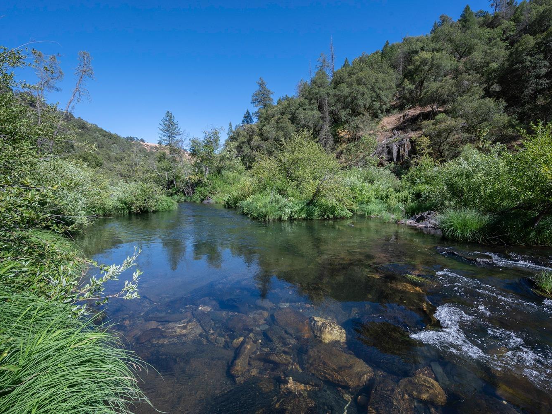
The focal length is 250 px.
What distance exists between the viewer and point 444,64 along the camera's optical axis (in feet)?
124

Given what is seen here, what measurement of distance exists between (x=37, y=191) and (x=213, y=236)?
10.0 m

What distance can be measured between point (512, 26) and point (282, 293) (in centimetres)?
6380

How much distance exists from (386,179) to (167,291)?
2205 cm

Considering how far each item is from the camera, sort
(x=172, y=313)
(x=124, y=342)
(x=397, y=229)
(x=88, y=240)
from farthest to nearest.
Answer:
(x=397, y=229)
(x=88, y=240)
(x=172, y=313)
(x=124, y=342)

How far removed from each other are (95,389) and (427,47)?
6284 centimetres

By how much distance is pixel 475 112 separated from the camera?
26.3 m

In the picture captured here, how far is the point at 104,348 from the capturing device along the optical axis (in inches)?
123

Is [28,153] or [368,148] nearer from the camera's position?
[28,153]

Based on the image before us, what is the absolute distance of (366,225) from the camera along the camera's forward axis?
1639 centimetres

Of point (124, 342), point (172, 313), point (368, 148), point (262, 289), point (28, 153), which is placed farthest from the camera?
point (368, 148)

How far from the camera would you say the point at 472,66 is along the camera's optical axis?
121 ft

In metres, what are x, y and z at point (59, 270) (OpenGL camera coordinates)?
(-2.99, -0.88, -3.56)

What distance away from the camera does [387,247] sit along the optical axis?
11170 millimetres

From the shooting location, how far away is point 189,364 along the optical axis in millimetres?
4466

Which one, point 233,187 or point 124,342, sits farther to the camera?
point 233,187

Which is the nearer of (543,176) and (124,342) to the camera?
(124,342)

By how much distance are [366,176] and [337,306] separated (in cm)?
2105

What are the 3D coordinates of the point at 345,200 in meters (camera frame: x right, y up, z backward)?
(5.08, 0.45, -17.77)

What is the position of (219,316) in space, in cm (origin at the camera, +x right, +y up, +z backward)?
(-133, -264, -599)

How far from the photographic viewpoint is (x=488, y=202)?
1174 centimetres

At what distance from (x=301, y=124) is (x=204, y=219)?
97.8 feet

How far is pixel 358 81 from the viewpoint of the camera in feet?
144
